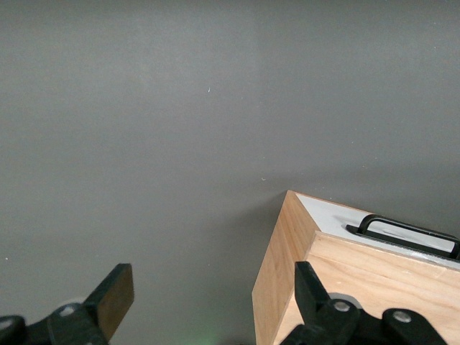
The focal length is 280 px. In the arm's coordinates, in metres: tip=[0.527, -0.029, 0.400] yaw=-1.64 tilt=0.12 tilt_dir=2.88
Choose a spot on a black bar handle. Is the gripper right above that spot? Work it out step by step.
Black bar handle: pixel (363, 231)
Where the gripper would land: (231, 165)
Offset right in the image ≈ 0.201 m
Offset up in the image ≈ -0.077 m
Image right, in the arm's axes = (cos(yaw), sin(yaw)) = (cos(-1.64), sin(-1.64)) = (-0.069, -0.998)
Image up, in the arm's axes = (-sin(yaw), cos(yaw)) = (0.998, -0.069)
Move = offset right · image right + offset up · image up = 0.201 · (-0.069, -0.998) + (-0.077) · (0.998, -0.069) = (-0.091, -0.195) m
Goal = tip + move = (0.527, -0.029) + (-0.091, -0.195) = (0.436, -0.224) m
Distance to move = √((-0.091)² + (-0.195)²) = 0.215 m
Lined up (within 0.02 m)? 0.215 ≥ 0.02, so no
